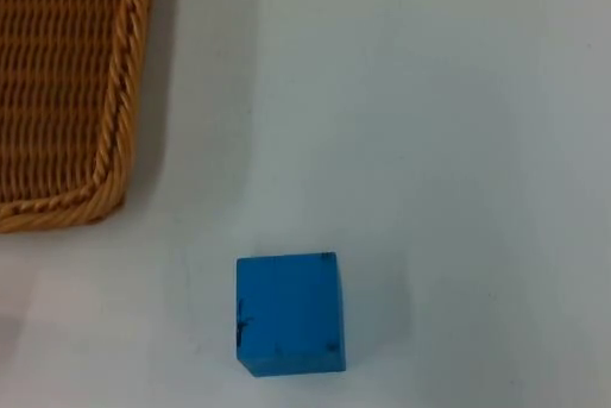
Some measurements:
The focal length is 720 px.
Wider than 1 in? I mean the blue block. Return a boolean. True
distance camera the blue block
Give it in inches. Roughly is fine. 14 in.
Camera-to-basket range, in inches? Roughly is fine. 18 in.
